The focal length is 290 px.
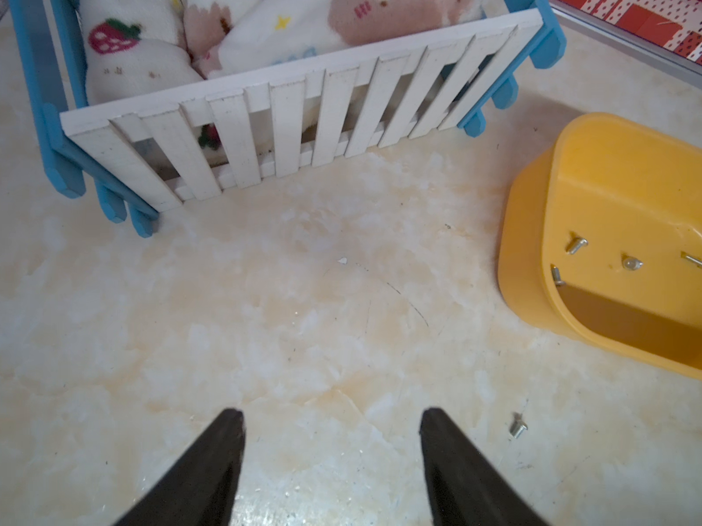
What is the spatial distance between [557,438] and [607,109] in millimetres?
311

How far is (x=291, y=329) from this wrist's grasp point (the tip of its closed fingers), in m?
0.137

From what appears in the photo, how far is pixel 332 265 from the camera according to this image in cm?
24.1

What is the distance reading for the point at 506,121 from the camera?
300 mm

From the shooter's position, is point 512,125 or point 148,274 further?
point 512,125

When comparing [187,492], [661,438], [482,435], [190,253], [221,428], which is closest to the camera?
[187,492]

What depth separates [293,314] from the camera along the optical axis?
229mm

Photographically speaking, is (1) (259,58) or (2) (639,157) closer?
(1) (259,58)

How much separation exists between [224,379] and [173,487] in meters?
0.163

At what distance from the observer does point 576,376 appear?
272 millimetres

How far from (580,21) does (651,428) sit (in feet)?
1.372

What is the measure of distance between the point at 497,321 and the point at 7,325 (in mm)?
369

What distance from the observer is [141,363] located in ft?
0.659

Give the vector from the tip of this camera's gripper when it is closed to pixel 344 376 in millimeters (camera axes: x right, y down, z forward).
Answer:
(1, 33, 134)

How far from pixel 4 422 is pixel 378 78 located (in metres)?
0.316

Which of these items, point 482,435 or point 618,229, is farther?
point 618,229

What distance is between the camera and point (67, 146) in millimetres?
124

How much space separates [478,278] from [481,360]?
0.209 ft

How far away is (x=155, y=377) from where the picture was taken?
0.202 metres

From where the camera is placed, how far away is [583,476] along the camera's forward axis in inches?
10.17

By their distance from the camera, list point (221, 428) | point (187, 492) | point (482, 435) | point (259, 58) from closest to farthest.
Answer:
point (187, 492) < point (221, 428) < point (259, 58) < point (482, 435)

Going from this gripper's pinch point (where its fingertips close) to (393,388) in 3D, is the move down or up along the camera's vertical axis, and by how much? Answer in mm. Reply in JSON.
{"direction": "down", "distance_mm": 43}

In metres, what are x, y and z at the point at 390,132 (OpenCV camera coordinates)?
(0.032, -0.101, 0.246)

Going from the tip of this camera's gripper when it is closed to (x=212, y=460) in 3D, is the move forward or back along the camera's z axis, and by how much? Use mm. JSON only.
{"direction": "back", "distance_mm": 24}

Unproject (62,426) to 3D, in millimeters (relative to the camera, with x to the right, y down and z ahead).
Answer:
(-194, 103, 185)

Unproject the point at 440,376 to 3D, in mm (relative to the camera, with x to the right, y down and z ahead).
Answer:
(71, 86, 246)

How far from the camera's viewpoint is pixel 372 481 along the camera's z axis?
22.3 cm
